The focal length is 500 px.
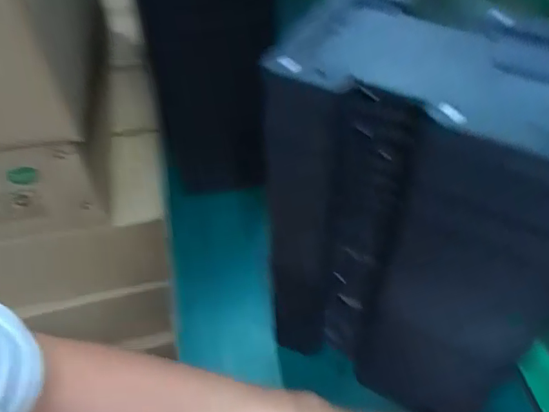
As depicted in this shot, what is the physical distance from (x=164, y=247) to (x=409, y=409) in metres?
0.382

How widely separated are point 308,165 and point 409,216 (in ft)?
0.219

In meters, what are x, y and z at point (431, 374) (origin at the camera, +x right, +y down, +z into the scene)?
(0.120, 0.129, 0.369)

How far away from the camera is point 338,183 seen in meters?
0.307

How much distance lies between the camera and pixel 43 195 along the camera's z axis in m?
0.548

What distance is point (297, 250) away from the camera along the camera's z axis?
1.257 feet

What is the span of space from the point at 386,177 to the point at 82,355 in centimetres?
27.8

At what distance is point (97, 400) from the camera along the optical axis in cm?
38.5

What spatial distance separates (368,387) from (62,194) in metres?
0.381

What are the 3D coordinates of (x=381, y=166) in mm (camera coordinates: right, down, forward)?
(61, -22, 287)

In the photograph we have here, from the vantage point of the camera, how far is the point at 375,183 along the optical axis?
29.8cm

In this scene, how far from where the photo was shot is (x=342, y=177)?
0.301m

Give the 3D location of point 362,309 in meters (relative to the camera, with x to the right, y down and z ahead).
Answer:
(0.071, 0.082, 0.391)

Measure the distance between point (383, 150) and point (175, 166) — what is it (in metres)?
0.332

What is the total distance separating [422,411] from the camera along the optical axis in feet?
1.324

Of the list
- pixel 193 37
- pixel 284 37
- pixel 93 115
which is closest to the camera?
pixel 284 37

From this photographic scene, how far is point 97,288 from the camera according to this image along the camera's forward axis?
74.6 centimetres

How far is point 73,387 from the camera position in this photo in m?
0.387

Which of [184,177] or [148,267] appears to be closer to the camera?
[184,177]

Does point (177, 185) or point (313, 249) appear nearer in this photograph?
point (313, 249)

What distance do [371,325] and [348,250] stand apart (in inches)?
3.60

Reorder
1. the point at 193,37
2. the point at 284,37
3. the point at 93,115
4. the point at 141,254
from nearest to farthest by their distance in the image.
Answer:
the point at 284,37 < the point at 193,37 < the point at 93,115 < the point at 141,254

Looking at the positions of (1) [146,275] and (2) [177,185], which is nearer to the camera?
(2) [177,185]
